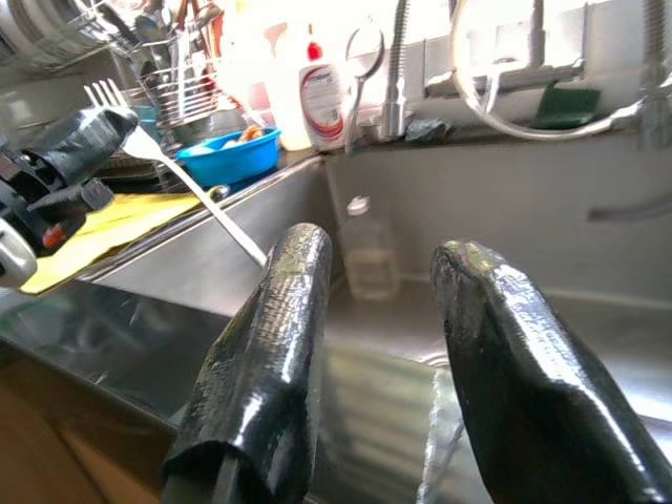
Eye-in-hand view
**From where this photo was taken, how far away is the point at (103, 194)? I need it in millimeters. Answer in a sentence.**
The distance between the lens and the point at (103, 194) is 298 mm.

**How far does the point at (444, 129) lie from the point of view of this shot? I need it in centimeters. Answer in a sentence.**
From where the picture was taken, the point at (444, 129) is about 56.9 cm away.

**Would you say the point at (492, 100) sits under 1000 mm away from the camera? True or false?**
true

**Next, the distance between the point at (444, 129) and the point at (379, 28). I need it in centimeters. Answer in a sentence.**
The direct distance between the point at (444, 129) and the point at (379, 28) works out to 17.3 cm.

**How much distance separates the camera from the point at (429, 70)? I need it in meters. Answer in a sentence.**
The camera sees the point at (429, 70) at a depth of 0.571 m.

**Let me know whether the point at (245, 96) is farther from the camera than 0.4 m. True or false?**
true

